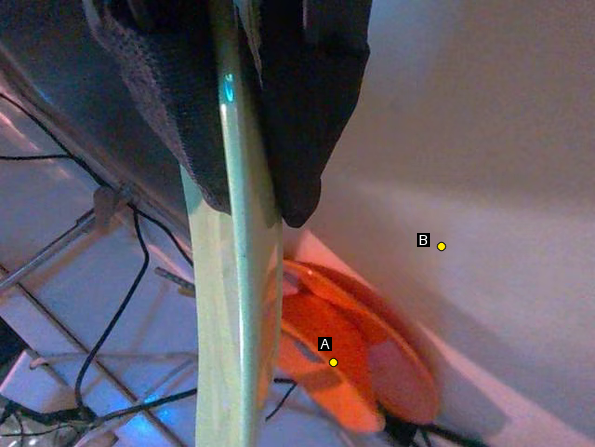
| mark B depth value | 0.207 m |
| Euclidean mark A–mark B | 0.131 m |
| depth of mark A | 0.282 m |
